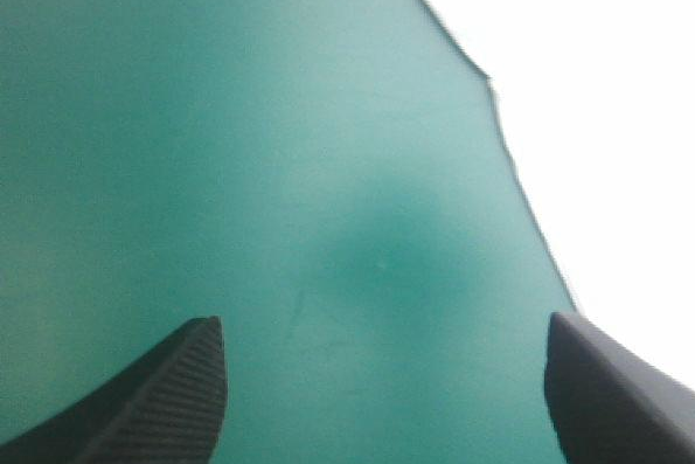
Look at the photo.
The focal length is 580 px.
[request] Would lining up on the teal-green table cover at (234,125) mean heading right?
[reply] No.
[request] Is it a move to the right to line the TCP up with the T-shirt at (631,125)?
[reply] Yes.
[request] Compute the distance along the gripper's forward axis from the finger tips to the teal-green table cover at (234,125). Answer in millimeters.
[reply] 136 mm.
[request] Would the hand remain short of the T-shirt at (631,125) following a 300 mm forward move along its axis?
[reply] No.
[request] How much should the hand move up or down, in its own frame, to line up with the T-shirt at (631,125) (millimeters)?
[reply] Up by 19 mm.
